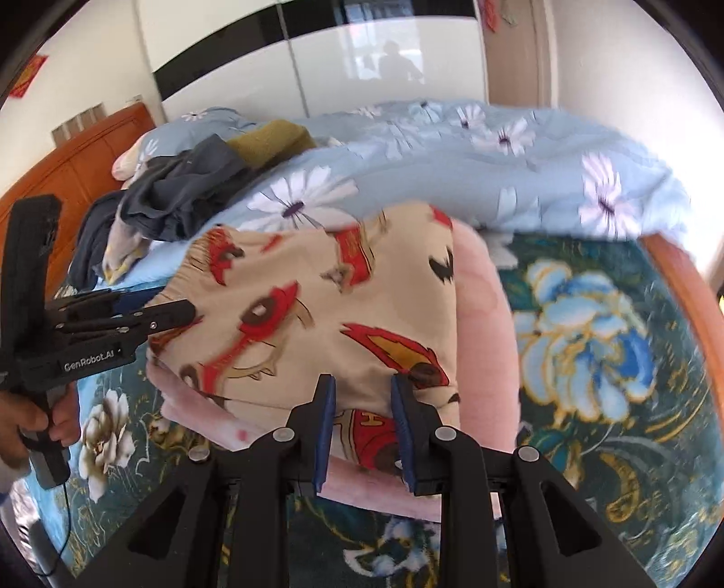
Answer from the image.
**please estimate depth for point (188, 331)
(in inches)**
7.0 in

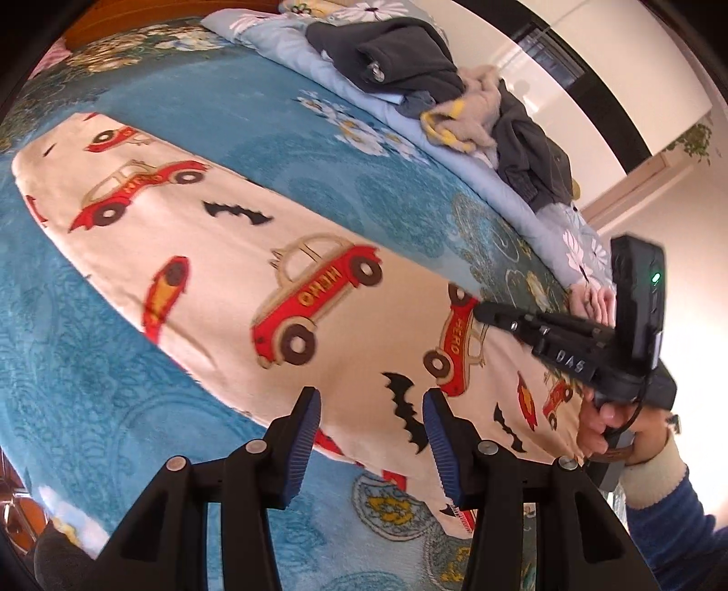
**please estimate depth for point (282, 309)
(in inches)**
5.7 in

